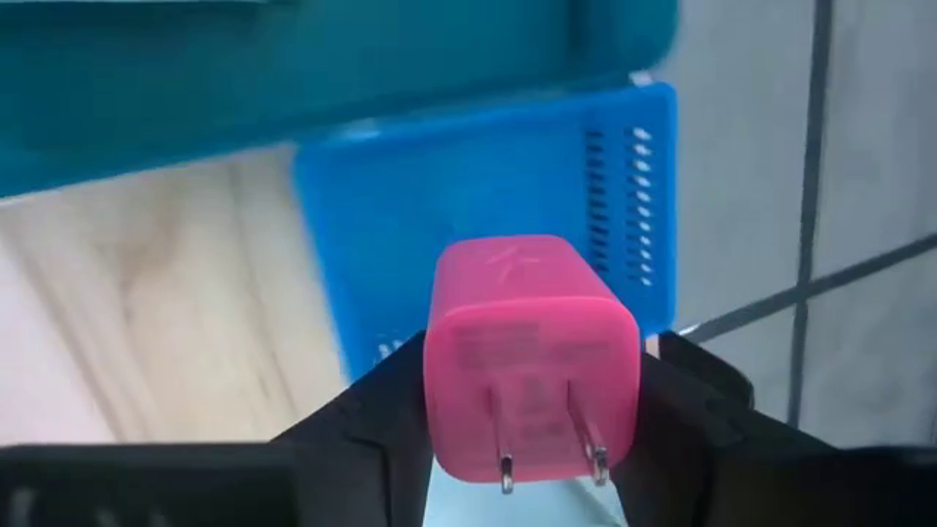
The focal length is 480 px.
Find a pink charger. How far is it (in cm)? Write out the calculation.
Location: (532, 360)
Endpoints: (425, 364), (639, 364)
Span in the image = 639 - 425 = 214 px
Actual span ≈ 3.3 cm
Depth = focal length · actual span / span in the image = 480 · 3.3 / 214 = 7.4 cm
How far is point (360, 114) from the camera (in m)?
0.20
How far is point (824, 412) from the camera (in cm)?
190.1
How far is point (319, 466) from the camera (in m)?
0.04
